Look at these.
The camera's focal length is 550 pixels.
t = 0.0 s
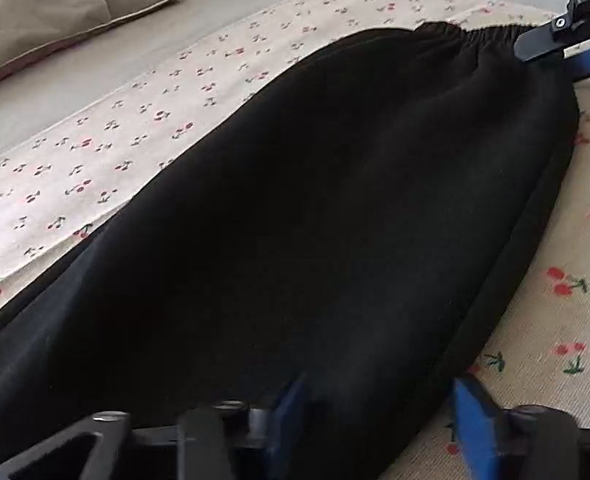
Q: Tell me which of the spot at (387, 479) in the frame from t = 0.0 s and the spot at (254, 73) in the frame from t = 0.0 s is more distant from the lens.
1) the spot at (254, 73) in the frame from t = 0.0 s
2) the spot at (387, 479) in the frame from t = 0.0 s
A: 1) the spot at (254, 73) in the frame from t = 0.0 s
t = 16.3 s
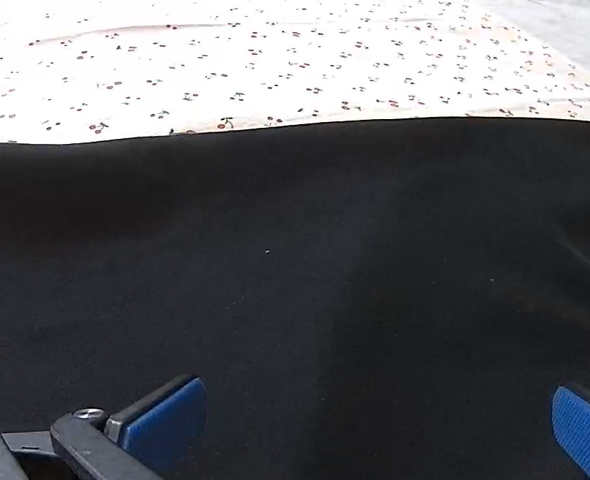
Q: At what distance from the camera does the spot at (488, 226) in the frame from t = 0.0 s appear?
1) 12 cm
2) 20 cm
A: 2) 20 cm
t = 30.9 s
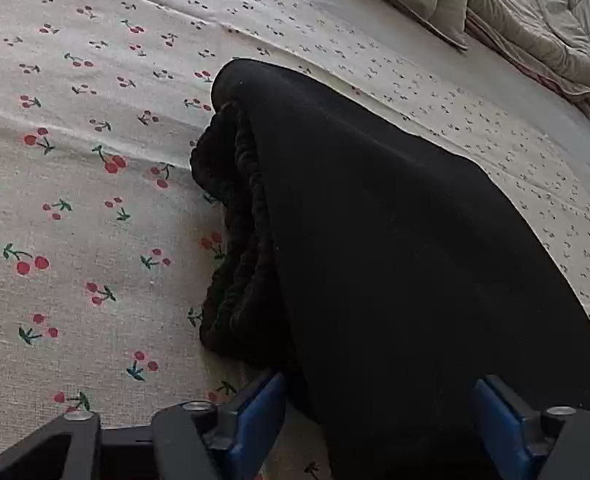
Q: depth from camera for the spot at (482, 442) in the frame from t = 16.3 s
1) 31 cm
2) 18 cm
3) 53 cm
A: 2) 18 cm
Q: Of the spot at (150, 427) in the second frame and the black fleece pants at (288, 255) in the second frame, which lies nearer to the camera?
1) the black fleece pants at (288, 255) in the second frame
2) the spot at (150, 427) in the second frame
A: 2) the spot at (150, 427) in the second frame
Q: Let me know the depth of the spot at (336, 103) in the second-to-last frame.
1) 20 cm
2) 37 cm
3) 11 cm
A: 2) 37 cm
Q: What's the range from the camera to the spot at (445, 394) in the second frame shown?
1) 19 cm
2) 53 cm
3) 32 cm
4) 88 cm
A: 1) 19 cm
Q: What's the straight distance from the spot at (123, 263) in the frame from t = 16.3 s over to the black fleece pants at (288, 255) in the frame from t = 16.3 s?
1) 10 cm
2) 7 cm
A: 2) 7 cm
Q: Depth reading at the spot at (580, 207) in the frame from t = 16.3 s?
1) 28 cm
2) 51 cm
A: 1) 28 cm
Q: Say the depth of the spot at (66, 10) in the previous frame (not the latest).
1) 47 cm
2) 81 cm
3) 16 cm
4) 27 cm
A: 1) 47 cm
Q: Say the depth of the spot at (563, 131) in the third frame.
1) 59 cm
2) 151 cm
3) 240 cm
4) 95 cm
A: 4) 95 cm
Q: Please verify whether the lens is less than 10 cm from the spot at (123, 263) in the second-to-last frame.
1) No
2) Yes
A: 1) No
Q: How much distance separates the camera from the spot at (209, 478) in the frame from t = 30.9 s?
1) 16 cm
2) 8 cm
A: 2) 8 cm
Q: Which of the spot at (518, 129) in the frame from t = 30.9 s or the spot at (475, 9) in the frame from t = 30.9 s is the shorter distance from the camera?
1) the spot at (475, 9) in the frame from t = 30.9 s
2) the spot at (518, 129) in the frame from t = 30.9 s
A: 2) the spot at (518, 129) in the frame from t = 30.9 s
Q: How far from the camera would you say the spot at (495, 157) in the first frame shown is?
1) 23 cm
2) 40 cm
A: 1) 23 cm
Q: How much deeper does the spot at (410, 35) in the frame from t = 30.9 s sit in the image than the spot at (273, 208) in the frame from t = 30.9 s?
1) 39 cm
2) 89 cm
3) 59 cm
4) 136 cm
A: 3) 59 cm
